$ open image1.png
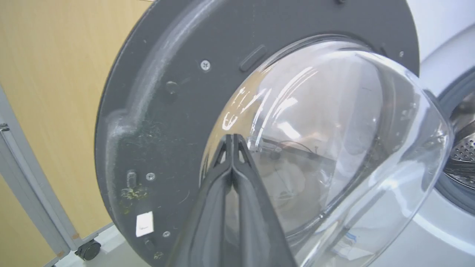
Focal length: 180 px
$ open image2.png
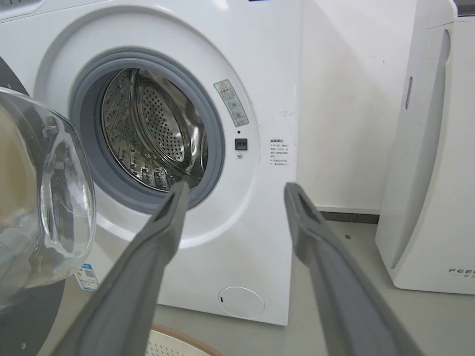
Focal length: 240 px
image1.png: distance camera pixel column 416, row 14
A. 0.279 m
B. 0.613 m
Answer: A
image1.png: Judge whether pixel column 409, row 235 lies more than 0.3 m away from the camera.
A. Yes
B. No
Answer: A
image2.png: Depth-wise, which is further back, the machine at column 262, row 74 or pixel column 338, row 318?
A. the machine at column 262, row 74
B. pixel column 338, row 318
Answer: A
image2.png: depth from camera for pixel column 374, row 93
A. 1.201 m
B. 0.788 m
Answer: B
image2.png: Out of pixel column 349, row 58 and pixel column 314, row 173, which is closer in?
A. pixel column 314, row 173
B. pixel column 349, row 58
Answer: B
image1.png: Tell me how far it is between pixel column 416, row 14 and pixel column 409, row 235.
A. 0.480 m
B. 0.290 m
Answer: A
